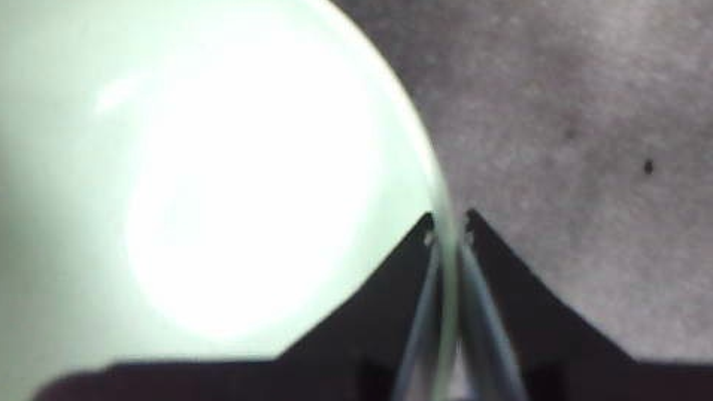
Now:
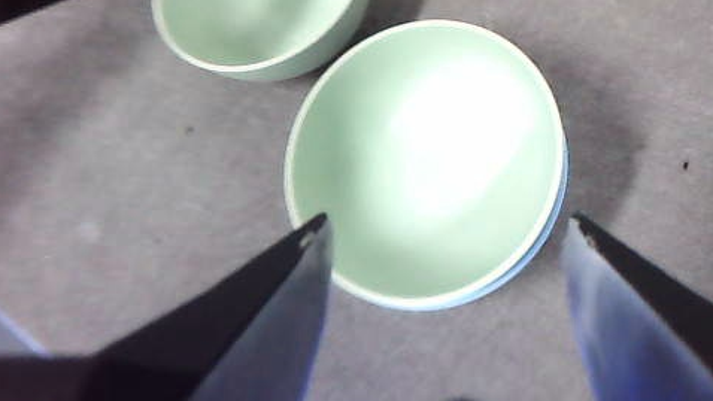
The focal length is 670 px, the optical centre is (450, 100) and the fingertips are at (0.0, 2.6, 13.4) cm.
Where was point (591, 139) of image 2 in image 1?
[482, 126]
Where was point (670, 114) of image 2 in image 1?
[618, 69]
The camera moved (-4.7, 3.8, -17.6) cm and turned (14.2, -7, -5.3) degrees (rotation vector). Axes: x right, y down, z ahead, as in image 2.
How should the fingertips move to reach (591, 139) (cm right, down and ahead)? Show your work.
In image 1: (482, 126)
Lens distortion: small
With the camera's turn undone = (482, 126) rotated by (-14.2, 7, 5.3) degrees = (558, 306)
Disparity in y = 306 - 139 = 167 px
Pixels from centre = 306 - 100 = 206 px
Depth = (focal length * move down - pixels from centre * move ahead) / disparity = (670 * 3.8 - 206 * (-17.6)) / 167 = (2546 - (-3625.6)) / 167 = 6171.6 / 167 = 37.0 cm
Right of the camera = (x - centre x) * depth / focal length = (591 - 450) * 37.0 / 670 = 7.8 cm
Down from the camera = (y - centre y) * depth / focal length = (139 - 100) * 37.0 / 670 = 2.2 cm
Offset = (right, down, depth) - fingertips = (7.8, 2.2, 37.0) - (0.0, 2.6, 13.4) = (7.8, -0.4, 23.6) cm
Would the fingertips close on that exact spot? no
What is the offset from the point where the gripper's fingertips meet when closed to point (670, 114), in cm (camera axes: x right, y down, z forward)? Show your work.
In image 1: (618, 69)
Lens distortion: small
With the camera's turn undone = (618, 69) rotated by (-14.2, 7, 5.3) degrees = (708, 260)
Disparity in y = 260 - 114 = 146 px
Pixels from centre = 260 - 100 = 160 px
Depth = (focal length * move down - pixels from centre * move ahead) / disparity = (670 * 3.8 - 160 * (-17.6)) / 146 = (2546 - (-2816)) / 146 = 5362 / 146 = 36.7 cm
Right of the camera = (x - centre x) * depth / focal length = (670 - 450) * 36.7 / 670 = 12.1 cm
Down from the camera = (y - centre y) * depth / focal length = (114 - 100) * 36.7 / 670 = 0.8 cm
Offset = (right, down, depth) - fingertips = (12.1, 0.8, 36.7) - (0.0, 2.6, 13.4) = (12.1, -1.8, 23.3) cm
Would the fingertips close on that exact spot? no
